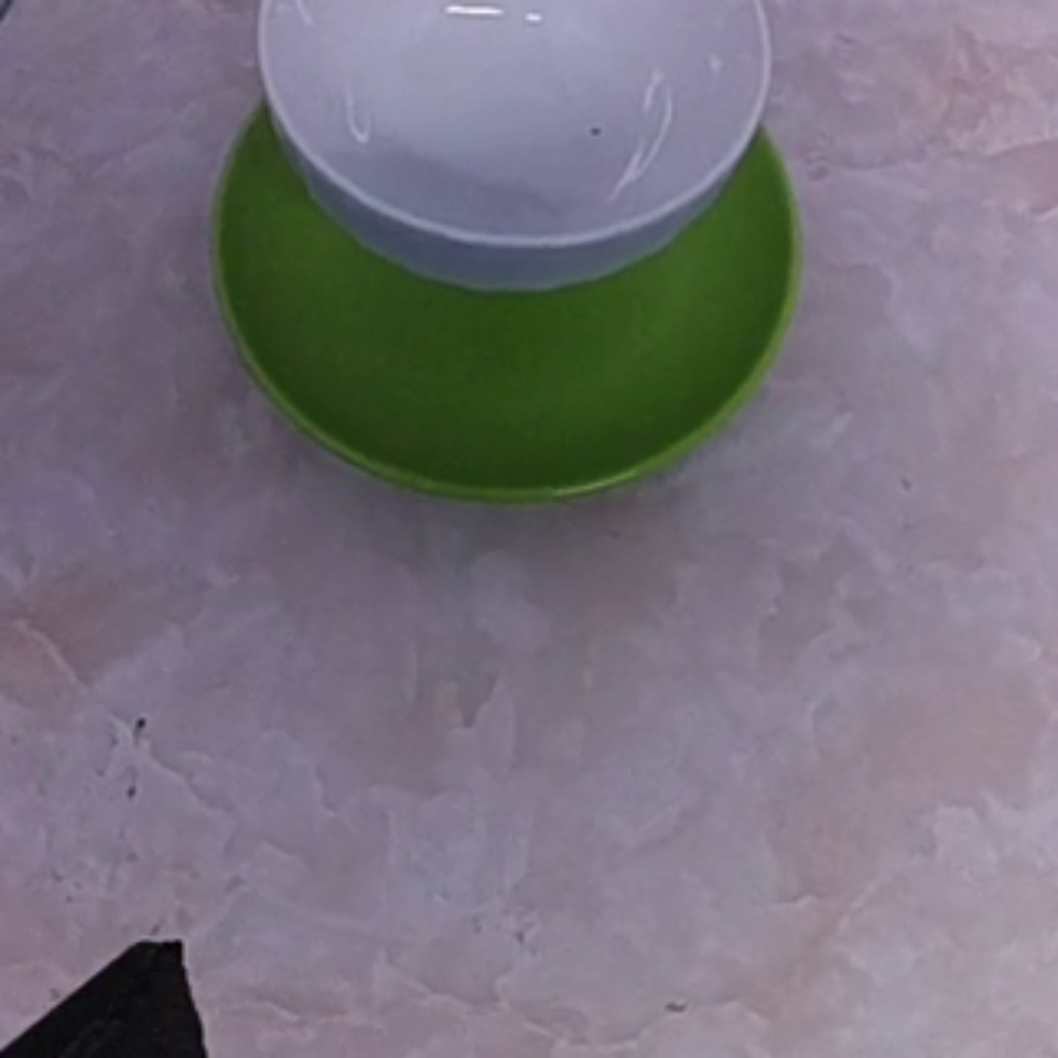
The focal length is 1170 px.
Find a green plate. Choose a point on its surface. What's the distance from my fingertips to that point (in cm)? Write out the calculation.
Where the fingertips would meet: at (695, 1012), depth ≈ 9.4 cm
Green plate: at (454, 391), depth ≈ 28.4 cm
Forward = object depth - fingertip depth = 28.4 - 9.4 = 19.0 cm
Right of the fingertips ≈ -5.7 cm
Down from the fingertips ≈ -6.1 cm
Straight-line distance = sqrt(forward^2 + right^2 + down^2) = sqrt(19.0^2 + (-5.7)^2 + (-6.1)^2) = 20.8 cm
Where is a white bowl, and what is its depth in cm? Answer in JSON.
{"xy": [520, 54], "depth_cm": 29.2}
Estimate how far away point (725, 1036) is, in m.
0.247
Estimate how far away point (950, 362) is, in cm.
32.1
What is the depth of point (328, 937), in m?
0.239
